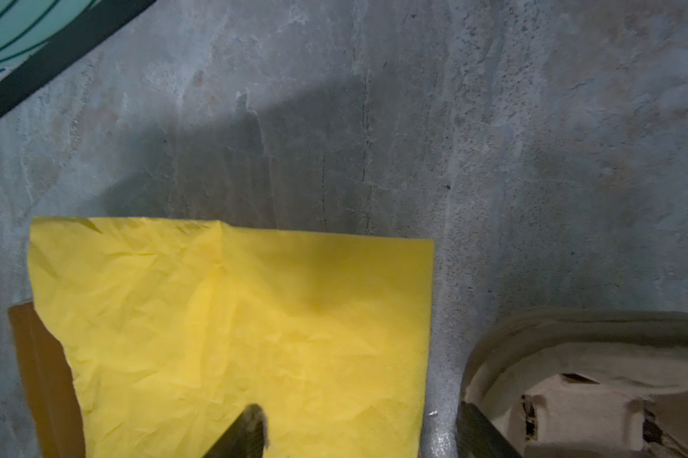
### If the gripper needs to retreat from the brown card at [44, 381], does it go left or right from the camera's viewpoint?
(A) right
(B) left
A

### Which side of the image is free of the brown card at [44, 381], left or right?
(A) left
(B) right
B

